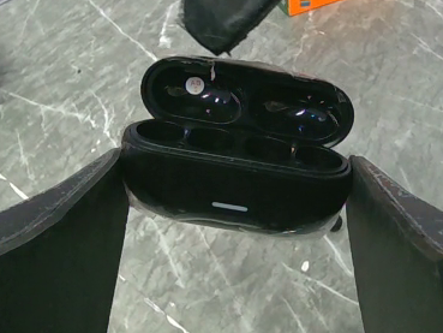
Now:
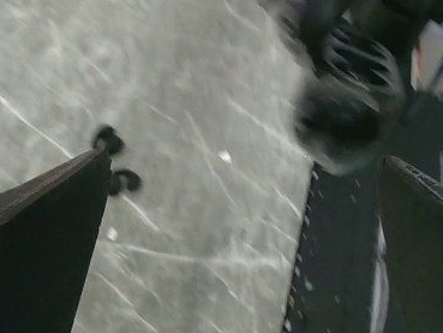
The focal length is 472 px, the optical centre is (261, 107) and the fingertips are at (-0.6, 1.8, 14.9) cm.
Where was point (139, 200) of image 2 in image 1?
[338, 240]
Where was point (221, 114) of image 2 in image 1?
[438, 178]
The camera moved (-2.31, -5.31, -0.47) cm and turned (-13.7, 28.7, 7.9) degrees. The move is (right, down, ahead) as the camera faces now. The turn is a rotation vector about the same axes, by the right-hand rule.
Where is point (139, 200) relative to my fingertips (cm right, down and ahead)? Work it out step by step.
Same point in image 1: (338, 240)
Lens distortion: small
Without the rotation = (338, 240) rotated by (13.7, -28.7, -7.9) degrees = (106, 130)
Parallax in y = 130 - 200 = -70 px
Pixels from centre = 130 - 107 = 23 px
Depth = (focal length * move down - pixels from centre * move ahead) / parallax = (472 * (-5.31) - 23 * (-0.47)) / (-70) = (-2506.32 - (-10.81)) / (-70) = -2495.51 / (-70) = 35.7 cm
Right of the camera = (x - centre x) * depth / focal length = (139 - 261) * 35.7 / 472 = -9.2 cm
Down from the camera = (y - centre y) * depth / focal length = (200 - 107) * 35.7 / 472 = 7.0 cm
Offset = (right, down, depth) - fingertips = (-9.2, 7.0, 35.7) - (-0.6, 1.8, 14.9) = (-8.6, 5.2, 20.8) cm
Between the fingers? no
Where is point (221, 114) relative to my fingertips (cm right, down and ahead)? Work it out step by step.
Same point in image 1: (438, 178)
Lens distortion: small
Without the rotation = (438, 178) rotated by (13.7, -28.7, -7.9) degrees = (193, 54)
Parallax in y = 54 - 114 = -60 px
Pixels from centre = 54 - 107 = -53 px
Depth = (focal length * move down - pixels from centre * move ahead) / parallax = (472 * (-5.31) - (-53) * (-0.47)) / (-60) = (-2506.32 - 24.91) / (-60) = -2531.23 / (-60) = 42.2 cm
Right of the camera = (x - centre x) * depth / focal length = (221 - 261) * 42.2 / 472 = -3.6 cm
Down from the camera = (y - centre y) * depth / focal length = (114 - 107) * 42.2 / 472 = 0.6 cm
Offset = (right, down, depth) - fingertips = (-3.6, 0.6, 42.2) - (-0.6, 1.8, 14.9) = (-3.0, -1.2, 27.3) cm
Between the fingers? no
